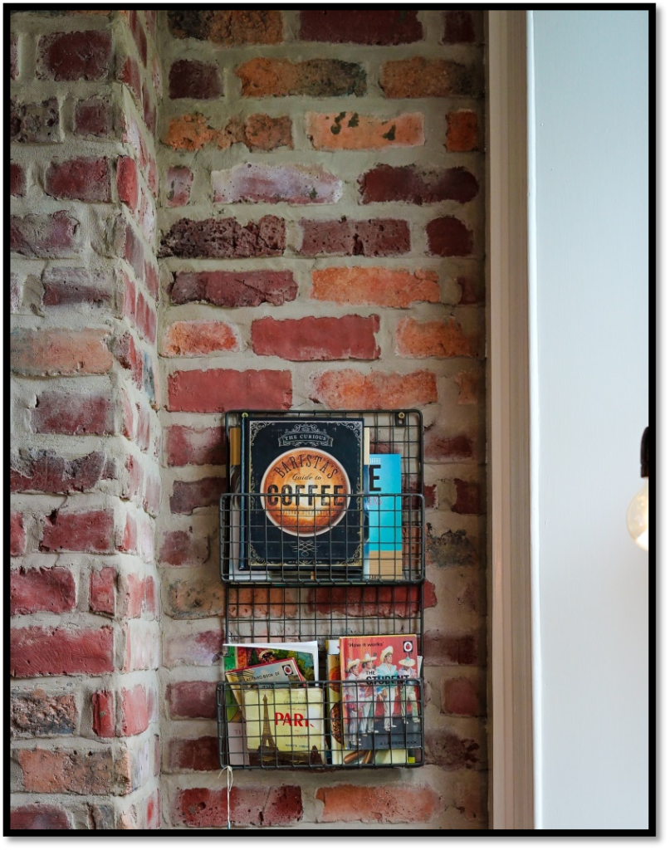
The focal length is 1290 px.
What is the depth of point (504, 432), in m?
2.081
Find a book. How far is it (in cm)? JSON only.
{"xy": [305, 493], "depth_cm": 207.4}
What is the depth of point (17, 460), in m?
1.864
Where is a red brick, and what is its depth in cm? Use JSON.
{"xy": [301, 78], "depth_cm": 217.4}
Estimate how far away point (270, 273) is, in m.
2.158
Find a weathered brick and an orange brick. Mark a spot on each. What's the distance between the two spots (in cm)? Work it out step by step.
Weathered brick: at (276, 184), depth ≈ 216.9 cm
Orange brick: at (375, 286), depth ≈ 215.9 cm
Offset across the image ≈ 24.0 cm
Depth offset = 216.9 - 215.9 = 1.0 cm
Straight-line distance = √(offset across the image² + depth offset²) = √(24.0² + 1.0²) = 24.0 cm
